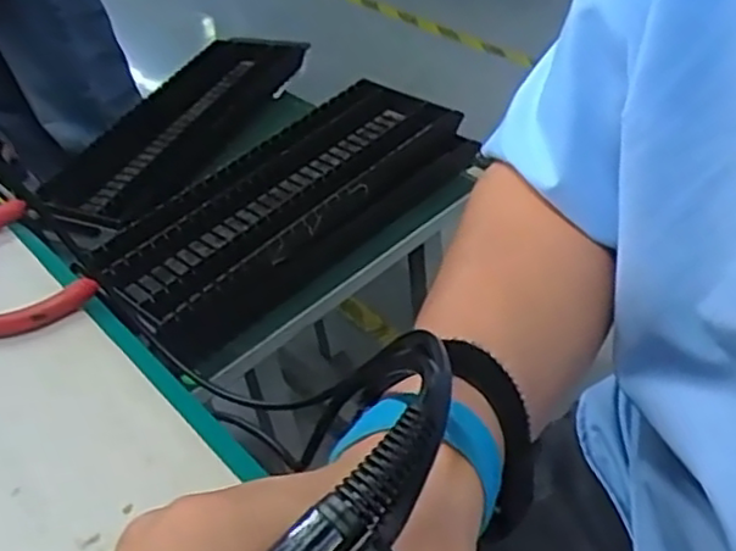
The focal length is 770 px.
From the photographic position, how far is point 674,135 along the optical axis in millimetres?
280

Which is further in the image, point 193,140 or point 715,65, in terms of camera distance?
point 193,140

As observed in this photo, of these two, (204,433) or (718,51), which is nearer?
(718,51)

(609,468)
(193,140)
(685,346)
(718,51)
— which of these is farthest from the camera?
(193,140)

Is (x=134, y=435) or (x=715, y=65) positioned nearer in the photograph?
(x=715, y=65)

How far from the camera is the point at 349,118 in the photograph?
2.805ft

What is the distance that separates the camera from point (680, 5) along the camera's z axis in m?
0.26

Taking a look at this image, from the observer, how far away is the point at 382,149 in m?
0.81

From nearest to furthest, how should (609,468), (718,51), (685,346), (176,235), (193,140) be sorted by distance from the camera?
(718,51) → (685,346) → (609,468) → (176,235) → (193,140)

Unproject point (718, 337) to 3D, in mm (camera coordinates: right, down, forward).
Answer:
(142, 25, 314)

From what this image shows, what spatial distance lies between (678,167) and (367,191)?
1.628 ft

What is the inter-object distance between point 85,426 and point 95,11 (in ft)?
2.94

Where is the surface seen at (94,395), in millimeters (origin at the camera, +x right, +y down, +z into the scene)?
(-110, 48, 310)

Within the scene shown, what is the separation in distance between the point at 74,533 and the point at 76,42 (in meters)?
0.91

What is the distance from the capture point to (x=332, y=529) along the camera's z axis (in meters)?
0.16

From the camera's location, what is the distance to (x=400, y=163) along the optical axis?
807 millimetres

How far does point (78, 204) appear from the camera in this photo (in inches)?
34.77

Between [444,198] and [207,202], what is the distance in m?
0.25

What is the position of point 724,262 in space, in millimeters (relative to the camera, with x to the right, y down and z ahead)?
(136, -5, 296)

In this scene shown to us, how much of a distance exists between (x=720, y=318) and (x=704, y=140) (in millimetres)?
74

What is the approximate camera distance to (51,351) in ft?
1.08

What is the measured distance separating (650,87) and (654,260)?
0.238ft

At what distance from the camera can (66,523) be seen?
267 mm
